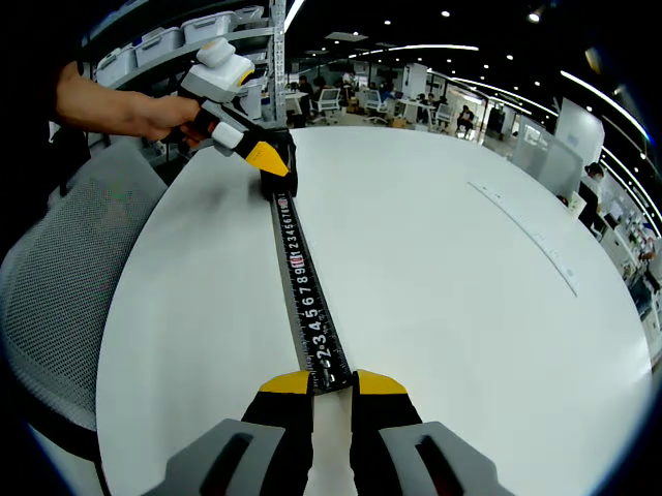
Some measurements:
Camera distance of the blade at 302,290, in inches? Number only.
6.2

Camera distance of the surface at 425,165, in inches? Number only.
14.4

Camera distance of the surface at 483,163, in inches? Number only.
17.3

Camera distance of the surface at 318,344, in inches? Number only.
4.8

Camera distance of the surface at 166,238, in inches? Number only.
8.6

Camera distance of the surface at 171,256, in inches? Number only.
7.7

